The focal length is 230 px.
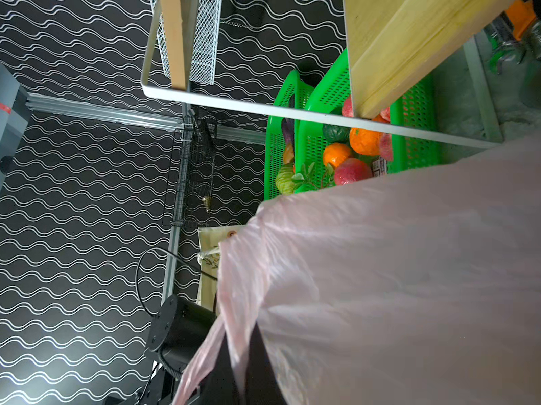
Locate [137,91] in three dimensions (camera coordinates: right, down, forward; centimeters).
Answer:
(-43.7, -34.2, 68.7)

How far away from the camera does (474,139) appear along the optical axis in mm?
256

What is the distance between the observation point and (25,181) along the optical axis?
0.63m

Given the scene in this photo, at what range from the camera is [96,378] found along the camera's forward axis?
0.59 m

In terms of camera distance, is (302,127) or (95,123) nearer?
(302,127)

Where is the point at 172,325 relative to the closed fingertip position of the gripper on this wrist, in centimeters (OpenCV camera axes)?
(-9.1, 7.3, 13.6)

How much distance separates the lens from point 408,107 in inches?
11.75

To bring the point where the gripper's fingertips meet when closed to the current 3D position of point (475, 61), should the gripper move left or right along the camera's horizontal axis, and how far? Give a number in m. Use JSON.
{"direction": "right", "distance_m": 0.248}

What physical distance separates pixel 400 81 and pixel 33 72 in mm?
972

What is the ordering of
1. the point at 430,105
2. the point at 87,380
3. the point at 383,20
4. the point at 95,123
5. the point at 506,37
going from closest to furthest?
the point at 383,20 → the point at 506,37 → the point at 430,105 → the point at 87,380 → the point at 95,123

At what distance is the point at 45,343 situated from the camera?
0.57 m

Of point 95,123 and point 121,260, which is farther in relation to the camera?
point 95,123

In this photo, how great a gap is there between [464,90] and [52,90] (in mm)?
1061

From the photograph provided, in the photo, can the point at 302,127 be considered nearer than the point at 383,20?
No

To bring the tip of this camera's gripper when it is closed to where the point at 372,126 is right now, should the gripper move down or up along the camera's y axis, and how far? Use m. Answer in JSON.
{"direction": "up", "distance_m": 0.116}

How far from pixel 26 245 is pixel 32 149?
0.30 meters

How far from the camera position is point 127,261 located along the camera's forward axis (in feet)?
2.23

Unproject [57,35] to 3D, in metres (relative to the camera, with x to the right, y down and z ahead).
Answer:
(-0.542, -0.402, 0.503)

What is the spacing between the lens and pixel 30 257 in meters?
0.59

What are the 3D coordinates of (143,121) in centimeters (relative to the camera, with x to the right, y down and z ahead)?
(-47.6, -28.4, 78.7)

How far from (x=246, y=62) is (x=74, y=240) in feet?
2.37

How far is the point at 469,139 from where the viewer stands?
0.25 meters

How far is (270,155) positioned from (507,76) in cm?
58.0

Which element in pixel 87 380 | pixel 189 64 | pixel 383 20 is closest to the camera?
pixel 189 64

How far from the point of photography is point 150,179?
0.76m

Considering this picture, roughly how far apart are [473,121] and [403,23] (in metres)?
0.17

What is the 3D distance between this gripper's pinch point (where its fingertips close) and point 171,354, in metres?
0.19
